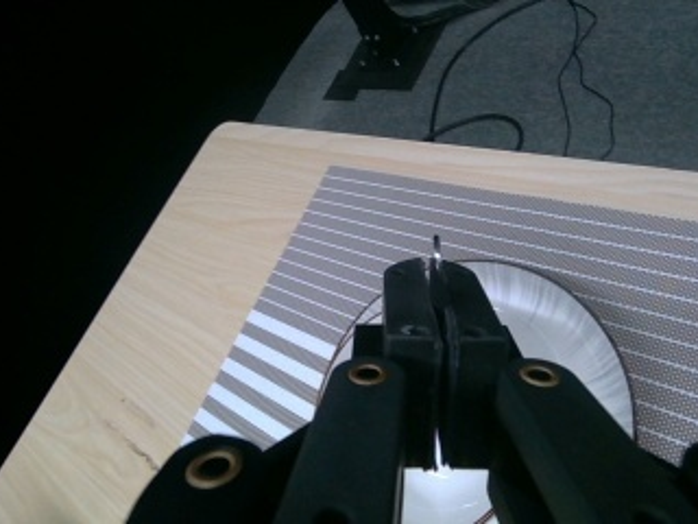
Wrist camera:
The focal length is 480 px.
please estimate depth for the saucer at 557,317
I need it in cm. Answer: From the lens, the saucer at 557,317 is about 27 cm away.
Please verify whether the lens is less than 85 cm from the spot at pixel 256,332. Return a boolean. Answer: true
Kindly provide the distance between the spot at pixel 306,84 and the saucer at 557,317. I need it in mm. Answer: The spot at pixel 306,84 and the saucer at 557,317 are 1660 mm apart.
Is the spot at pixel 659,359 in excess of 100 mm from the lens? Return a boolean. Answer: true
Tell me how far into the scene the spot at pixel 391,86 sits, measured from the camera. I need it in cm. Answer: The z-distance from the camera to the spot at pixel 391,86 is 152 cm.
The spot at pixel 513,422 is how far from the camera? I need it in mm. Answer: The spot at pixel 513,422 is at a depth of 64 mm.
